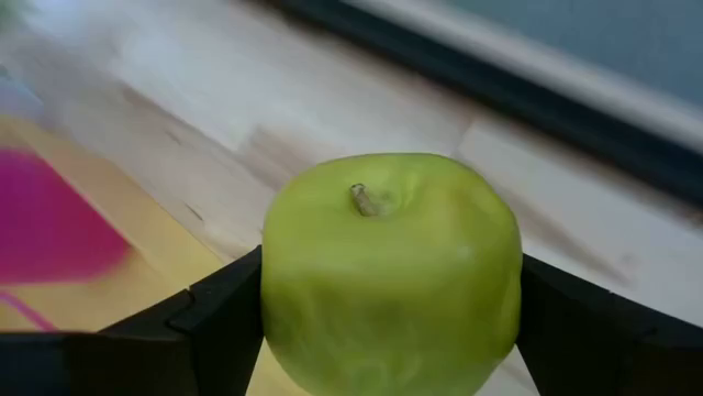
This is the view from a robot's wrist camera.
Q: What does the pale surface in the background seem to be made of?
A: Light-coloured wood
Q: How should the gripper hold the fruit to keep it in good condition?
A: Gently, to avoid bruising it
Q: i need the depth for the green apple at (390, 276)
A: 7 cm
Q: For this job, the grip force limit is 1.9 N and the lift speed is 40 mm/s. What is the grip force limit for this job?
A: The grip force limit is 1.9 N.
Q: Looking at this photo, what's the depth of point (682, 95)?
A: 18 cm
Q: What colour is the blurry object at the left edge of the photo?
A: The blurry object at the left edge is bright pink.
